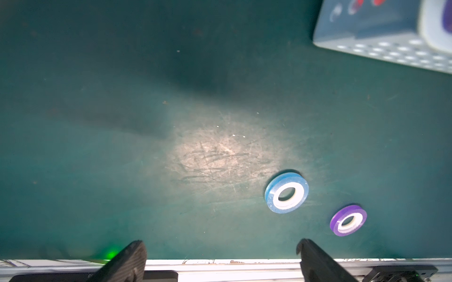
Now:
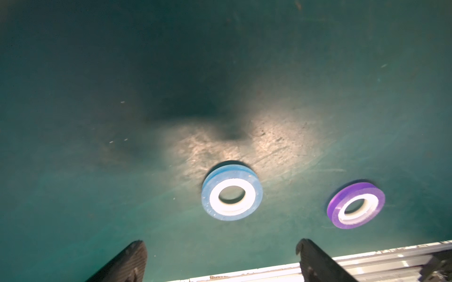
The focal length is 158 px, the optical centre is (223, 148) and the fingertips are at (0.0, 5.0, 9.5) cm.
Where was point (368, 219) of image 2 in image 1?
[352, 231]
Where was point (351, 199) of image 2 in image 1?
[349, 215]
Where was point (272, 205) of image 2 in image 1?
[302, 208]
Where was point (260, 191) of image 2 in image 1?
[305, 196]
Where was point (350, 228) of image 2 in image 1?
[341, 236]
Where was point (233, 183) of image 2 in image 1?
[294, 186]
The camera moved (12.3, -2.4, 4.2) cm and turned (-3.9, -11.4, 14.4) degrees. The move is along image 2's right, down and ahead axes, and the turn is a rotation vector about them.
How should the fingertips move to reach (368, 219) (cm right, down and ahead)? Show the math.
Match in image 1: (352, 231)
Lens distortion: small
Without the rotation = (352, 231) rotated by (3.9, 11.4, -14.4) degrees = (431, 190)
Shift in x = 431 - 368 = 63 px
Pixels from centre = 431 - 223 = 208 px
Depth = (focal length * move right - pixels from centre * move ahead) / shift = (158 * 12.3 - 208 * 4.2) / 63 = (1943.4 - 873.6) / 63 = 1069.8 / 63 = 17.0 cm
Right of the camera: about 15.7 cm
Down from the camera: about 7.1 cm
Offset = (right, down, depth) - fingertips = (15.7, 7.1, 17.0) - (0.0, 5.0, 9.5) = (15.7, 2.1, 7.5) cm
Between the fingers? no
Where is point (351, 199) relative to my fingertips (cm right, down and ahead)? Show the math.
Match in image 1: (349, 215)
Lens distortion: small
Without the rotation = (349, 215) rotated by (3.9, 11.4, -14.4) degrees = (422, 172)
Shift in x = 422 - 351 = 71 px
Pixels from centre = 422 - 223 = 199 px
Depth = (focal length * move right - pixels from centre * move ahead) / shift = (158 * 12.3 - 199 * 4.2) / 71 = (1943.4 - 835.8) / 71 = 1107.6 / 71 = 15.6 cm
Right of the camera: about 12.7 cm
Down from the camera: about 4.7 cm
Offset = (right, down, depth) - fingertips = (12.7, 4.7, 15.6) - (0.0, 5.0, 9.5) = (12.7, -0.3, 6.1) cm
Between the fingers? no
